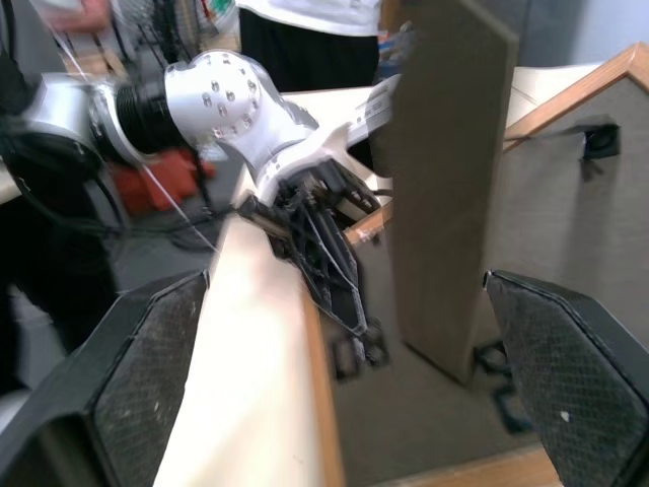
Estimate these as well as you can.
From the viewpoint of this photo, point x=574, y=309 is 2.7 in away.
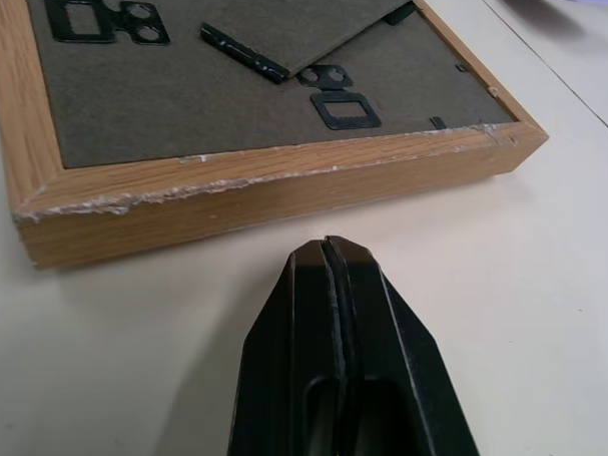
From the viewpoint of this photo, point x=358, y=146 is 4.6 in away.
